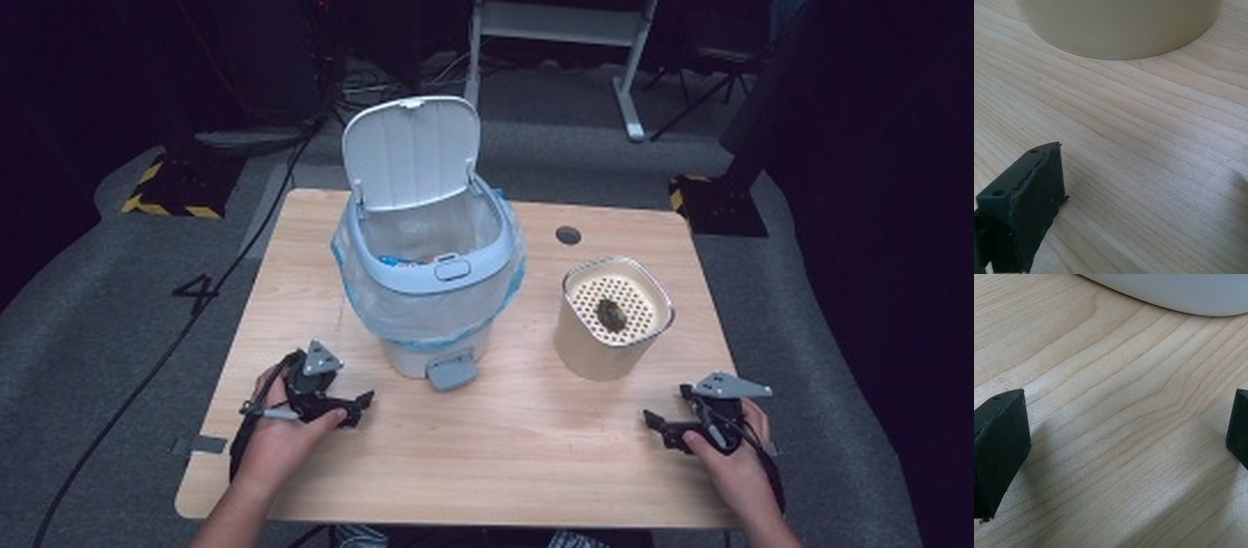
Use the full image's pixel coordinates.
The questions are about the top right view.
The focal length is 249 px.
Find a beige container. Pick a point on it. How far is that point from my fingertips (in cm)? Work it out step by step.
Where the fingertips would meet: pixel (1157, 151), depth ≈ 11.2 cm
Beige container: pixel (1119, 29), depth ≈ 12.0 cm
Forward = object depth - fingertip depth = 12.0 - 11.2 = 0.8 cm
Right of the fingertips ≈ -1.8 cm
Down from the fingertips ≈ -5.9 cm
Total distance = √(forward² + right² + down²) = √(0.8² + (-1.8)² + (-5.9)²) = 6.2 cm
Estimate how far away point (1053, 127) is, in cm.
11.8
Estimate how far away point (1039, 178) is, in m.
0.07
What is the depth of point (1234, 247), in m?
0.09
